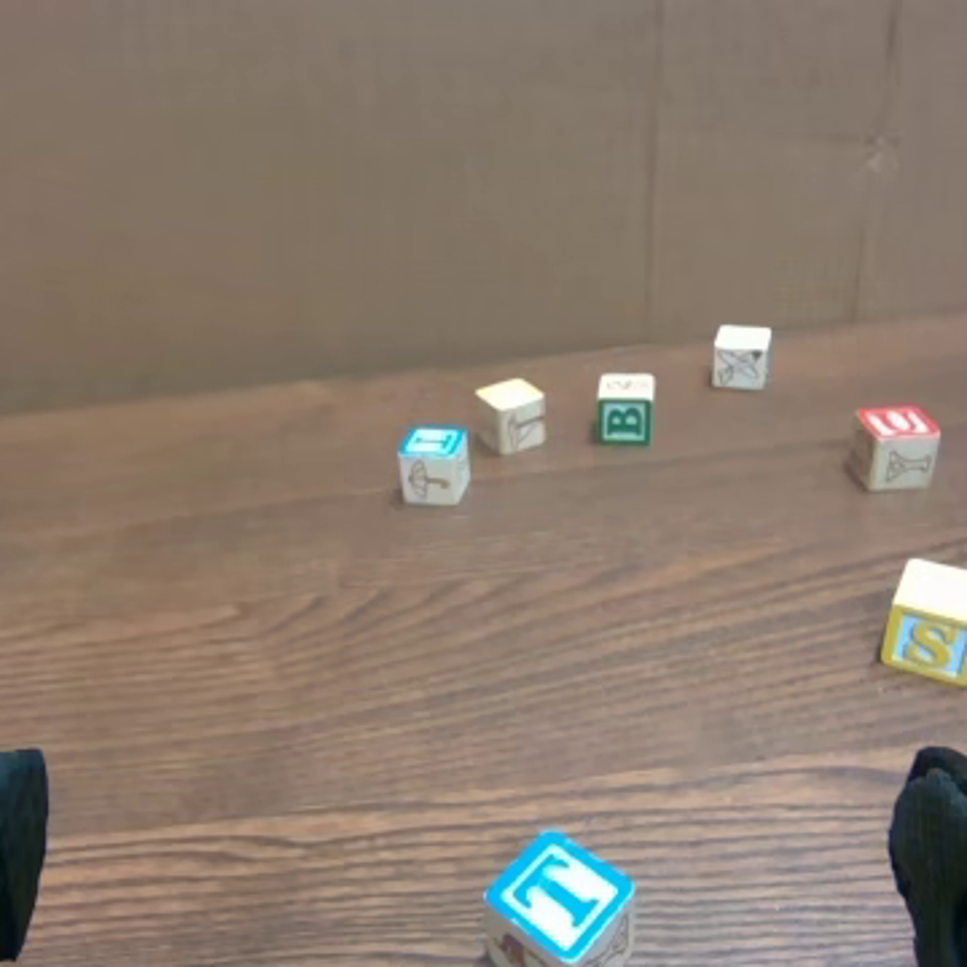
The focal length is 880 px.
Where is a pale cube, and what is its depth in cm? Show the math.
Position in the image: (433, 447)
Edge pixels: (433, 428), (433, 503)
Apparent size = 503 - 428 = 75 px
Actual size: about 4.0 cm
Depth = focal length * actual size / apparent size = 880 * 4.0 / 75 = 46.9 cm
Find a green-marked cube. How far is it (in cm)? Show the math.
Position in the image: (624, 388)
Edge pixels: (625, 374), (625, 444)
Apparent size = 444 - 374 = 70 px
Actual size: about 4.0 cm
Depth = focal length * actual size / apparent size = 880 * 4.0 / 70 = 50.3 cm
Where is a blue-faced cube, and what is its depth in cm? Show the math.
Position in the image: (557, 898)
Edge pixels: (487, 898), (632, 898)
Apparent size = 632 - 487 = 145 px
Actual size: about 3.8 cm
Depth = focal length * actual size / apparent size = 880 * 3.8 / 145 = 23.1 cm
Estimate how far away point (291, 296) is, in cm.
62.1
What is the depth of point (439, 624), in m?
0.379
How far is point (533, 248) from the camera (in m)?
0.598
